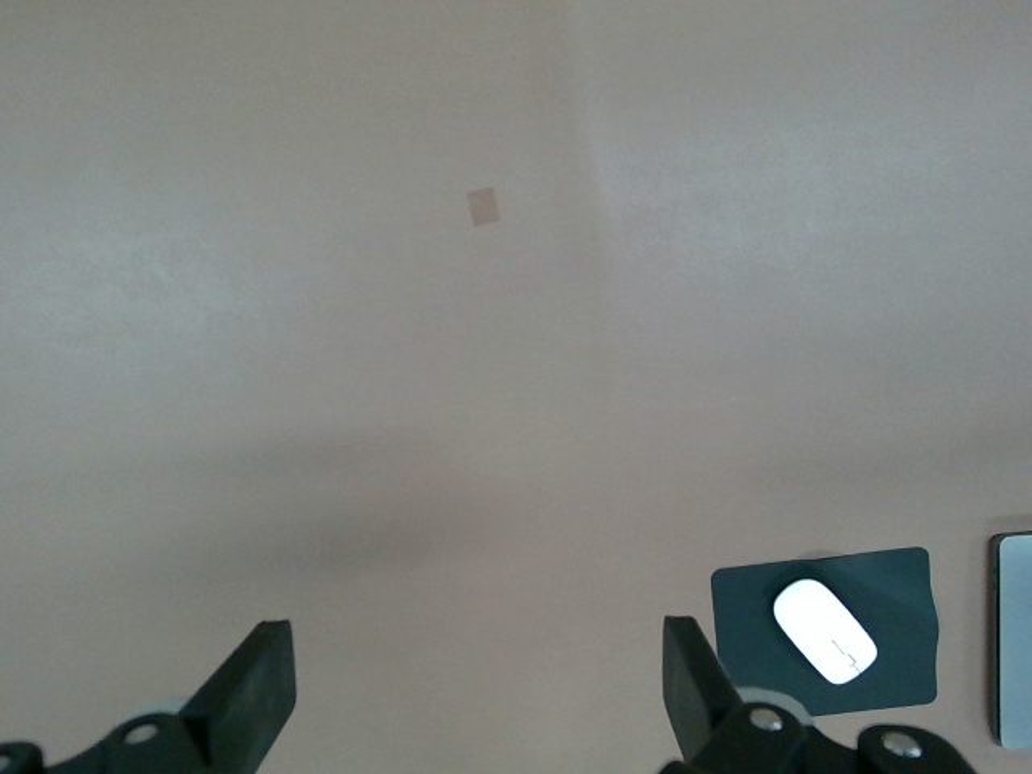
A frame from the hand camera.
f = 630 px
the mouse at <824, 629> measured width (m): 0.057
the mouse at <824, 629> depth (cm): 56.7
